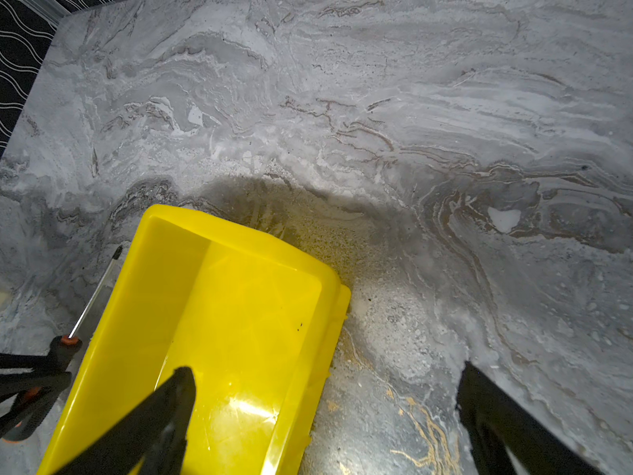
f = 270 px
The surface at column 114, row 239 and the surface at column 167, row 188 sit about 9.6 cm from each other.
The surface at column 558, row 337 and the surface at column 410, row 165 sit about 15.4 cm from each other.
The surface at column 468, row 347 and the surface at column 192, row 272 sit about 25.3 cm from each other.
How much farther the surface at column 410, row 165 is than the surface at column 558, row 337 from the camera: 6.1 cm.
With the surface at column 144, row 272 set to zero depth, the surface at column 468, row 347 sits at -4.7 cm.
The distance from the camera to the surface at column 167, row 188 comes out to 33.8 cm.
